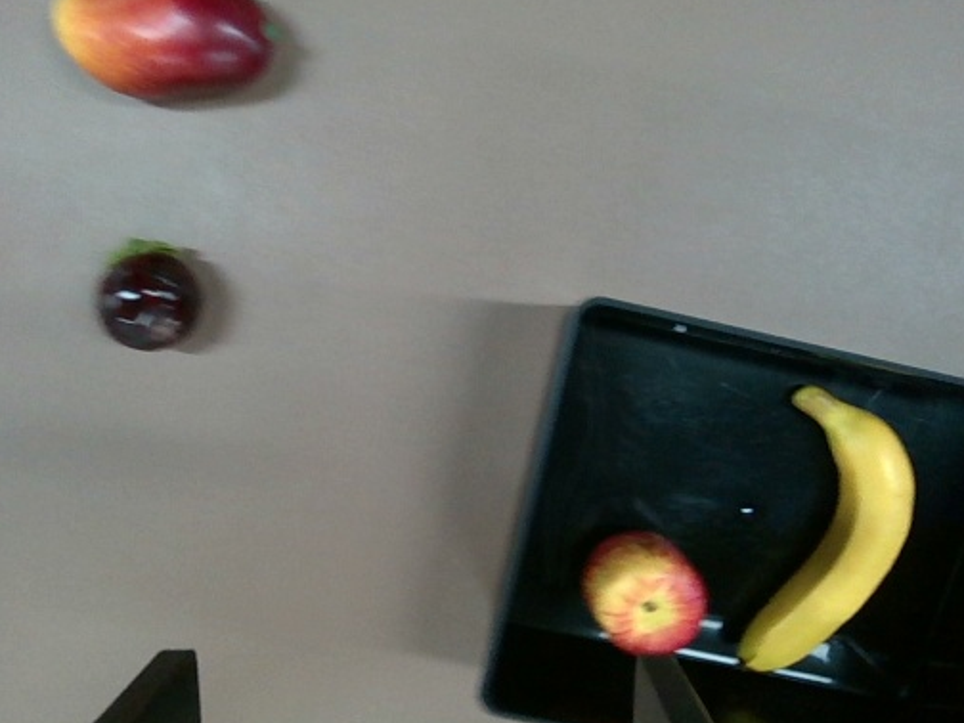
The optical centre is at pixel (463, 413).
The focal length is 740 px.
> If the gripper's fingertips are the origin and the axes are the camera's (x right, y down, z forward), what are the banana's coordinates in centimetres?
(26.0, 1.7, 29.4)
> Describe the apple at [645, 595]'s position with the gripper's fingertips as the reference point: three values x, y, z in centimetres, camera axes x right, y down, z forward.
(11.9, 4.6, 27.6)
